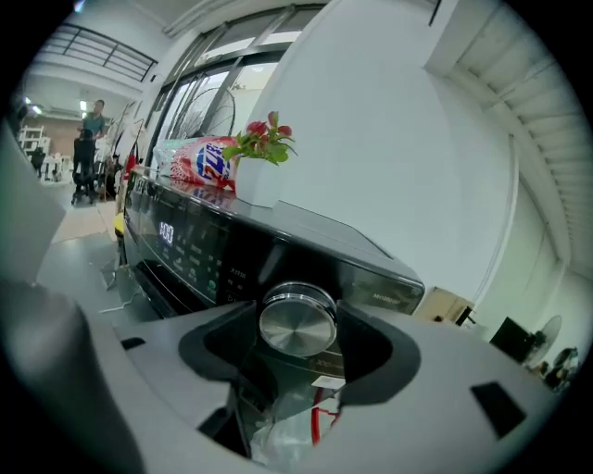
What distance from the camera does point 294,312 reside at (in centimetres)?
9.2

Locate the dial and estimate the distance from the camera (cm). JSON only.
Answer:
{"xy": [296, 321], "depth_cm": 9.3}

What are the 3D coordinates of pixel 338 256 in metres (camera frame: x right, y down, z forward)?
(0.033, 0.016, 0.104)

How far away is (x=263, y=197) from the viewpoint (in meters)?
0.211

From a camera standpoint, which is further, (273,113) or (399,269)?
(273,113)

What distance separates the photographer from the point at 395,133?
656 mm

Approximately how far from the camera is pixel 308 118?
77.4 centimetres

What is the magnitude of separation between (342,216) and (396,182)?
398mm

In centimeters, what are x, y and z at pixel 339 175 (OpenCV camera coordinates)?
(26.8, -36.6, 79.6)

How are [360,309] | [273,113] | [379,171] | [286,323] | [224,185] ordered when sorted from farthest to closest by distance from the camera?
[379,171] → [224,185] → [273,113] → [286,323] → [360,309]

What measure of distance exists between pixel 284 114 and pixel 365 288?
3.754 ft

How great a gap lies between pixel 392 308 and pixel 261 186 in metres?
0.214

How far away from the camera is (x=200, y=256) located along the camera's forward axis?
0.123m

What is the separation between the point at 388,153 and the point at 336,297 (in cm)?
97.2

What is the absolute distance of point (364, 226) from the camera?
808 mm

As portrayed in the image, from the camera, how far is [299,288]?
0.102 metres

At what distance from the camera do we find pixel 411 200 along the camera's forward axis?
70.6 cm

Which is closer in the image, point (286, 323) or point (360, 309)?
point (360, 309)
